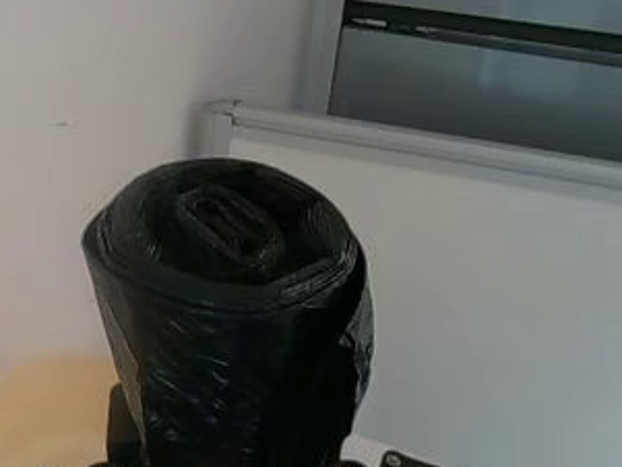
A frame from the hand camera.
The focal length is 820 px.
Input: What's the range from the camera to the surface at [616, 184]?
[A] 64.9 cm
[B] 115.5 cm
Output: [A]
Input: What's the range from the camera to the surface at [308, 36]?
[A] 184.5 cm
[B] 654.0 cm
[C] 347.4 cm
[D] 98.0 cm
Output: [D]
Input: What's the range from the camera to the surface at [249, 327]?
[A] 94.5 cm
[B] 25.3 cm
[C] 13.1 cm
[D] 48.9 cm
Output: [C]
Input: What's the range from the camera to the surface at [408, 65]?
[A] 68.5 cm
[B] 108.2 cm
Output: [B]
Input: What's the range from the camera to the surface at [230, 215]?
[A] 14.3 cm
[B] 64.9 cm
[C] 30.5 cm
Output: [A]
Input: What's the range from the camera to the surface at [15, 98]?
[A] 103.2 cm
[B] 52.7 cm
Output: [B]
